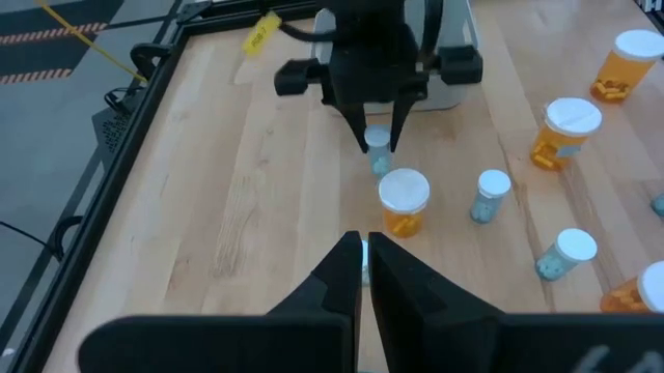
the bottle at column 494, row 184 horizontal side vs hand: right
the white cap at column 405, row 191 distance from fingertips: 7.8 inches
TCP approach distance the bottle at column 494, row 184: 7.1 inches
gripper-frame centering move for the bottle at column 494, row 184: right: 5.1 inches, then down: 1.6 inches
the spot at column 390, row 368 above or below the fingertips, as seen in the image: below
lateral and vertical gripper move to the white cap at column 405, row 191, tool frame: right: 2.0 inches, then down: 1.9 inches
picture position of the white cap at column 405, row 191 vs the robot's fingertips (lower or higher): higher
